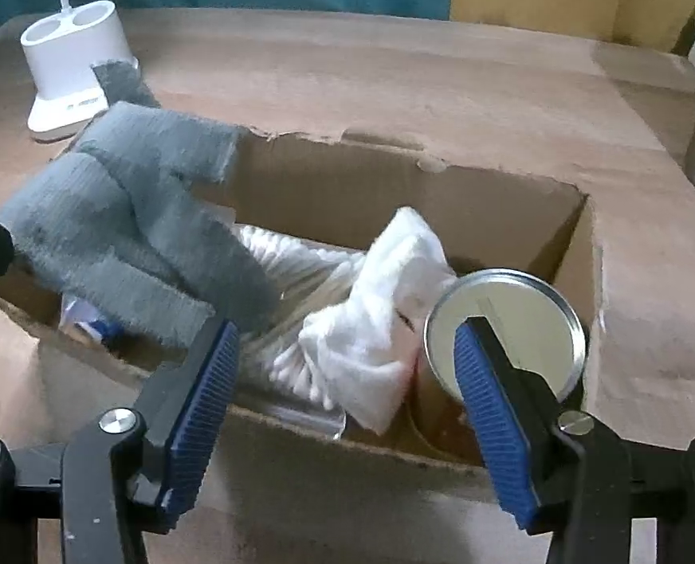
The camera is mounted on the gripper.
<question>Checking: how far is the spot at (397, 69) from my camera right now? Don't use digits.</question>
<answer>fifteen inches</answer>
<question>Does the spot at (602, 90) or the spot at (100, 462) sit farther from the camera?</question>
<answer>the spot at (602, 90)</answer>
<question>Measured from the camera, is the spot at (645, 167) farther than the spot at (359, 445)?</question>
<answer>yes</answer>
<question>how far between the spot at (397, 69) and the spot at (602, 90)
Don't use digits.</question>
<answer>seven inches</answer>
